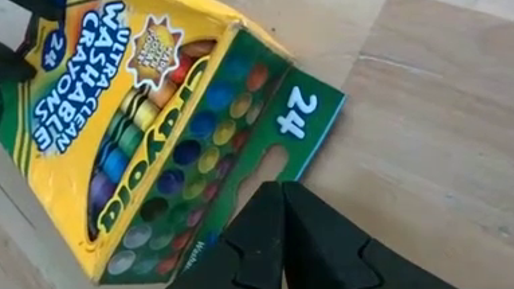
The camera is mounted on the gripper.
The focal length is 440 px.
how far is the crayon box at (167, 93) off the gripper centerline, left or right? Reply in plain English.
It comes to 0.031 m left.

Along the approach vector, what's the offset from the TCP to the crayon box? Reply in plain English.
About 0.012 m along the axis.

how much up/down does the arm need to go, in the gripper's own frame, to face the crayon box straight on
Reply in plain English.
It's 0.026 m up.

